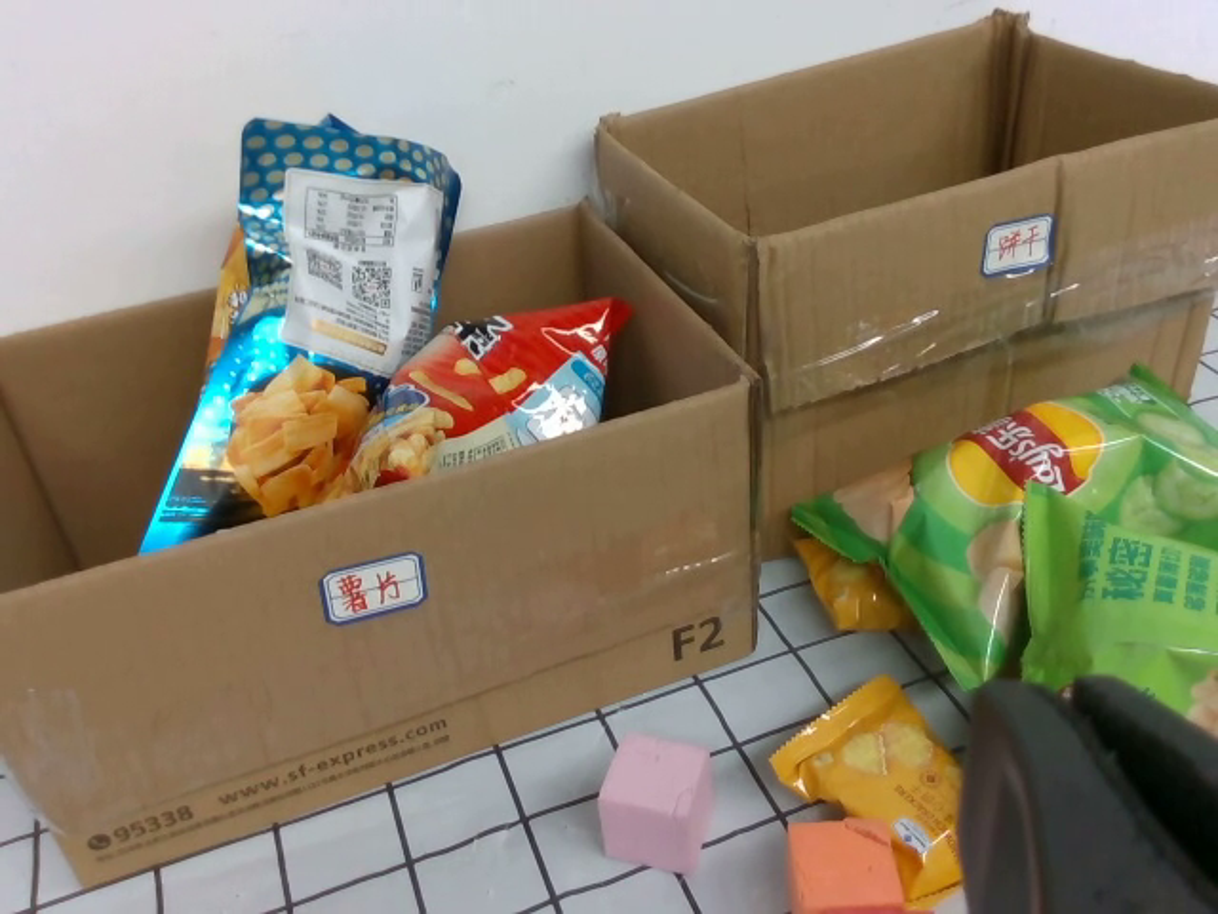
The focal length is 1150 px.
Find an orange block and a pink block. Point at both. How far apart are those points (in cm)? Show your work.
Orange block: pixel (840, 861), depth: about 40.8 cm
Pink block: pixel (657, 794), depth: about 44.3 cm
Gap across the image: about 6.4 cm
Depth gap = 44.3 - 40.8 = 3.5 cm
Total distance = sqrt(gap across the image^2 + depth gap^2) = sqrt(6.4^2 + 3.5^2) = 7.3 cm
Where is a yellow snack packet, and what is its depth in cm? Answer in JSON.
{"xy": [868, 756], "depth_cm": 45.4}
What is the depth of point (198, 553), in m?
0.400
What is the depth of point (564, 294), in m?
0.637
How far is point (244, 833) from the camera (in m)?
0.483
